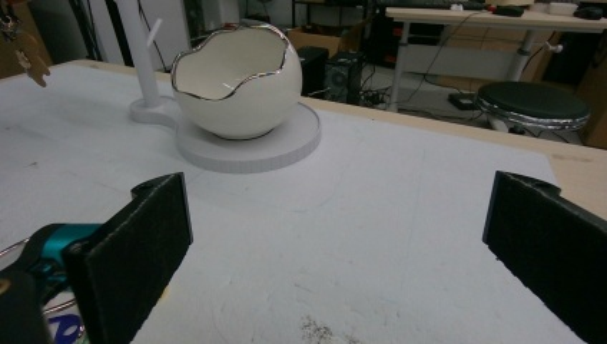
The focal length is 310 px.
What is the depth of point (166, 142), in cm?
35.4
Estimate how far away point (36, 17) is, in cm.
181.5
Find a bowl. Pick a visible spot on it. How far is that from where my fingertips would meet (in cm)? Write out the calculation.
Where the fingertips would meet: at (328, 189), depth ≈ 11.2 cm
Bowl: at (255, 83), depth ≈ 27.4 cm
Ahead = object depth - fingertip depth = 27.4 - 11.2 = 16.2 cm
Right of the fingertips ≈ -5.1 cm
Down from the fingertips ≈ -8.4 cm
Distance = sqrt(ahead^2 + right^2 + down^2) = sqrt(16.2^2 + (-5.1)^2 + (-8.4)^2) = 18.9 cm
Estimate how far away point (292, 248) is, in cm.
22.9
